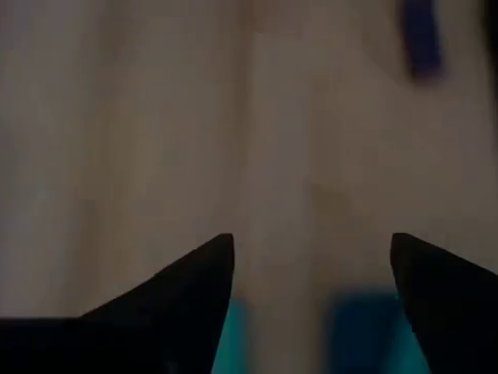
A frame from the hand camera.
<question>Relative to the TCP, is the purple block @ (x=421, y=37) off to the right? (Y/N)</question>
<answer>Y.</answer>
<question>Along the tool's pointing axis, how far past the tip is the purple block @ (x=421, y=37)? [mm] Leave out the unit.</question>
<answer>194</answer>
